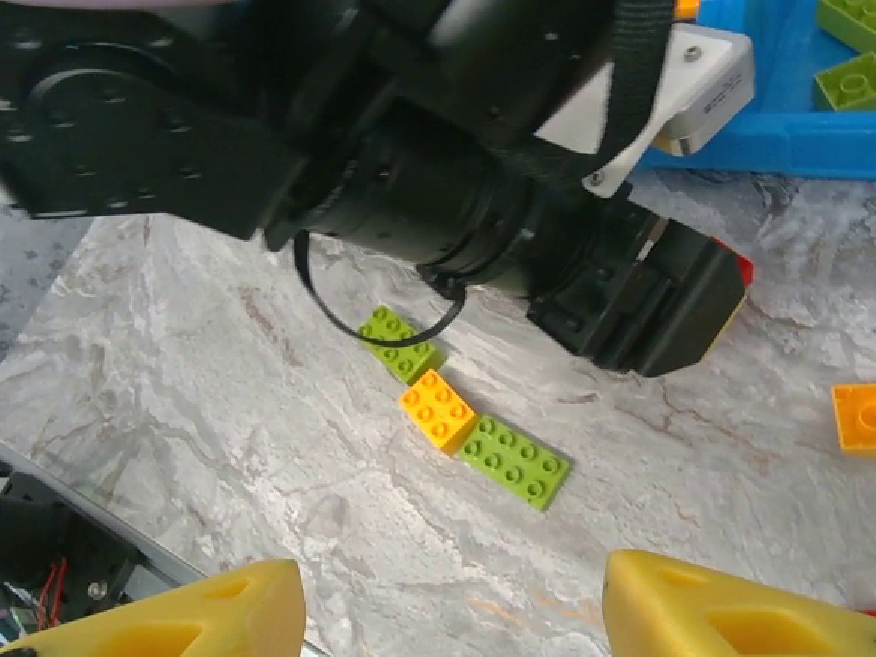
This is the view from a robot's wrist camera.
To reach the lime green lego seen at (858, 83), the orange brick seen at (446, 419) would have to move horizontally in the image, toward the right.
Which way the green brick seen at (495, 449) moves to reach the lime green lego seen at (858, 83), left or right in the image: right.
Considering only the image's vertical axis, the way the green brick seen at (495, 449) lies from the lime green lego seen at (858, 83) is down.
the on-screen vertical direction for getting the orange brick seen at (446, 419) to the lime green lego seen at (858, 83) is up
